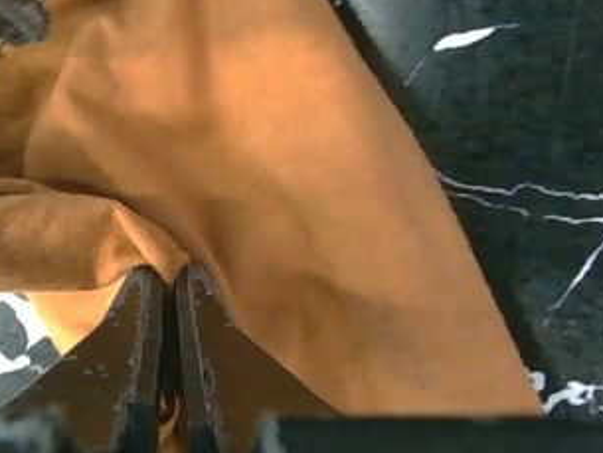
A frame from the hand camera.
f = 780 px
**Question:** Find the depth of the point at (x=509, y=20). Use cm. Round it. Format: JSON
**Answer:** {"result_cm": 14}

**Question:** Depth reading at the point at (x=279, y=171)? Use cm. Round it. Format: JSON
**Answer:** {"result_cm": 15}

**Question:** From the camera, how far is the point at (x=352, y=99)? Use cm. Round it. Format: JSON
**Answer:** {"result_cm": 14}

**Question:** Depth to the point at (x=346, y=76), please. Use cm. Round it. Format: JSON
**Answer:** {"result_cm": 14}

